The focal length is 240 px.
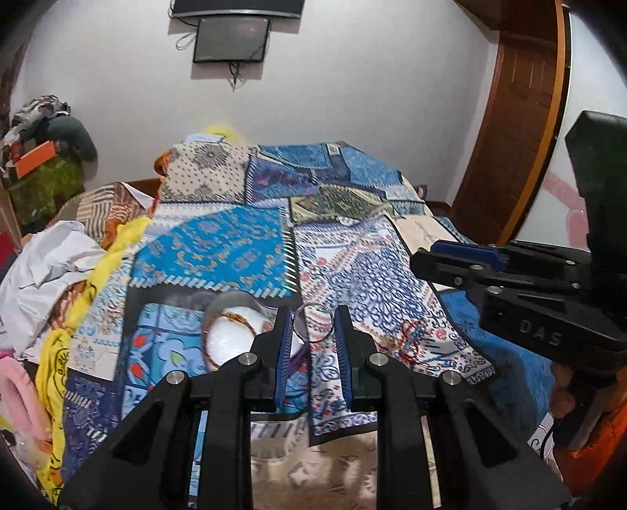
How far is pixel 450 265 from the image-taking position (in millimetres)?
125

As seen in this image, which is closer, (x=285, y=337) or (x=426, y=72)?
(x=285, y=337)

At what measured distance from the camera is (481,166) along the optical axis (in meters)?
1.634

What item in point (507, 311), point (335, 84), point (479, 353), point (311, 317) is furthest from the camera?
point (335, 84)

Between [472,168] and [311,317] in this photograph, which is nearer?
[311,317]

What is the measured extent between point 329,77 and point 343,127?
0.359 m

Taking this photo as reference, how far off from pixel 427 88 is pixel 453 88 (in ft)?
0.995

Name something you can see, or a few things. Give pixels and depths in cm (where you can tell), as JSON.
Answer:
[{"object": "beaded bangle", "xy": [212, 334]}, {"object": "open round jewelry box", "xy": [231, 337], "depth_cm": 20.1}, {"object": "wooden door", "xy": [517, 117]}, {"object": "thin silver ring", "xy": [314, 322]}, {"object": "bed", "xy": [243, 243], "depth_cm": 33.1}]

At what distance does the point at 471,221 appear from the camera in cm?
180.4

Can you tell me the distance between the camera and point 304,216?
46.5cm

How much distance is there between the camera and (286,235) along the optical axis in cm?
36.6

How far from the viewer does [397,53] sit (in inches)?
44.62

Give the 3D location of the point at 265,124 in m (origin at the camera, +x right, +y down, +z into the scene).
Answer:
(-0.293, -0.779, 1.296)

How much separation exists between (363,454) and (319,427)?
0.039 m

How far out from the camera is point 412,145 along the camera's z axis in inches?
65.07

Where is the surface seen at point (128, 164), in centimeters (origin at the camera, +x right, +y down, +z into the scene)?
(-118.5, -56.2, 112.3)

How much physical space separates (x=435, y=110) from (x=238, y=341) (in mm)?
2032

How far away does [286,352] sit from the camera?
0.089 metres
